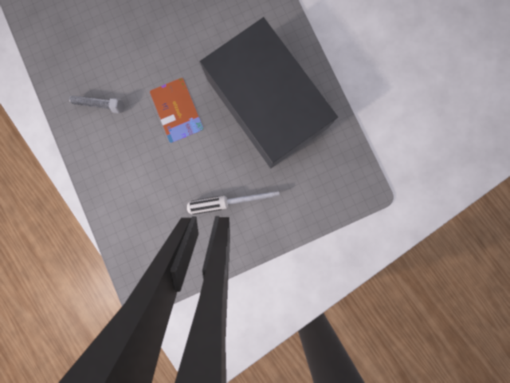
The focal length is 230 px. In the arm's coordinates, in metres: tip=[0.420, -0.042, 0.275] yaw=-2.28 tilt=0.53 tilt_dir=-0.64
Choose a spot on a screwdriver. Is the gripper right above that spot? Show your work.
Screwdriver: at (223, 202)
Where the gripper would land: (240, 211)
Error right in the image: about -0.021 m
Error up in the image: about 0.012 m
Image right, in the arm's axes = (cos(yaw), sin(yaw)) = (cos(-2.28), sin(-2.28)) = (-0.651, -0.759)
Image up, in the arm's axes = (-sin(yaw), cos(yaw)) = (0.759, -0.651)
Move = error right * image right + error up * image up = -0.021 * (-0.651, -0.759) + 0.012 * (0.759, -0.651) = (0.023, 0.008) m
New position = tip + move = (0.420, -0.042) + (0.023, 0.008) = (0.443, -0.034) m
Distance to move = sqrt(0.023^2 + 0.008^2) = 0.024 m
Lined up (within 0.02 m)? 0.024 >= 0.02, so no
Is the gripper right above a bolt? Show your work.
Bolt: at (98, 103)
Where the gripper would land: (240, 211)
Error right in the image: about -0.203 m
Error up in the image: about 0.154 m
Image right, in the arm's axes = (cos(yaw), sin(yaw)) = (cos(-2.28), sin(-2.28)) = (-0.651, -0.759)
Image up, in the arm's axes = (-sin(yaw), cos(yaw)) = (0.759, -0.651)
Move = error right * image right + error up * image up = -0.203 * (-0.651, -0.759) + 0.154 * (0.759, -0.651) = (0.249, 0.054) m
New position = tip + move = (0.420, -0.042) + (0.249, 0.054) = (0.669, 0.012) m
Distance to move = sqrt(0.249^2 + 0.054^2) = 0.255 m
Lined up (within 0.02 m)? 0.255 >= 0.02, so no
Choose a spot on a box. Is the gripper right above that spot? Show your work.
Box: at (268, 92)
Where the gripper would land: (240, 211)
Error right in the image: about 0.039 m
Error up in the image: about 0.151 m
Image right, in the arm's axes = (cos(yaw), sin(yaw)) = (cos(-2.28), sin(-2.28)) = (-0.651, -0.759)
Image up, in the arm's axes = (-sin(yaw), cos(yaw)) = (0.759, -0.651)
Move = error right * image right + error up * image up = 0.039 * (-0.651, -0.759) + 0.151 * (0.759, -0.651) = (0.089, -0.128) m
New position = tip + move = (0.420, -0.042) + (0.089, -0.128) = (0.509, -0.170) m
Distance to move = sqrt(0.089^2 + (-0.128)^2) = 0.156 m
Lined up (within 0.02 m)? 0.156 >= 0.02, so no
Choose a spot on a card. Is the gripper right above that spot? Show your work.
Card: at (176, 110)
Where the gripper would land: (240, 211)
Error right in the image: about -0.095 m
Error up in the image: about 0.148 m
Image right, in the arm's axes = (cos(yaw), sin(yaw)) = (cos(-2.28), sin(-2.28)) = (-0.651, -0.759)
Image up, in the arm's axes = (-sin(yaw), cos(yaw)) = (0.759, -0.651)
Move = error right * image right + error up * image up = -0.095 * (-0.651, -0.759) + 0.148 * (0.759, -0.651) = (0.174, -0.024) m
New position = tip + move = (0.420, -0.042) + (0.174, -0.024) = (0.594, -0.066) m
Distance to move = sqrt(0.174^2 + (-0.024)^2) = 0.176 m
Lined up (within 0.02 m)? 0.176 >= 0.02, so no
